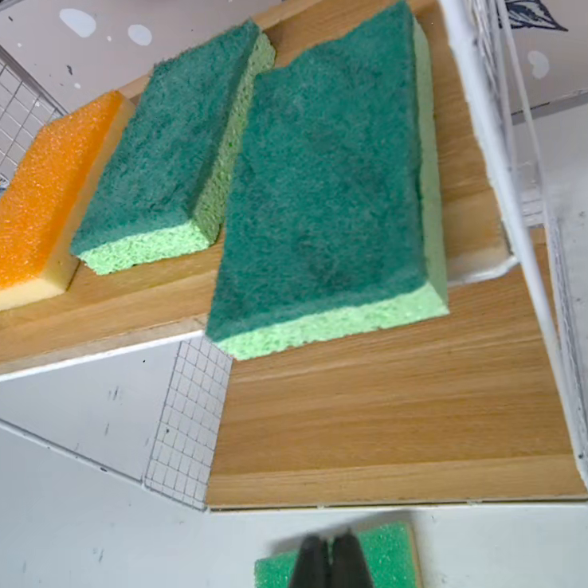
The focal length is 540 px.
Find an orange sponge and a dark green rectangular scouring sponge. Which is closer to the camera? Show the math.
Orange sponge: at (16, 269), depth ≈ 24.2 cm
Dark green rectangular scouring sponge: at (159, 196), depth ≈ 20.9 cm
Compare the depths: 20.9 < 24.2
Closer to the camera: dark green rectangular scouring sponge
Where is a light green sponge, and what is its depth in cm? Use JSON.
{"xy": [388, 545], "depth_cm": 34.8}
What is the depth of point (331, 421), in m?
0.421
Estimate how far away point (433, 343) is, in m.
0.417
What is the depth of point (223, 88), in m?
0.234
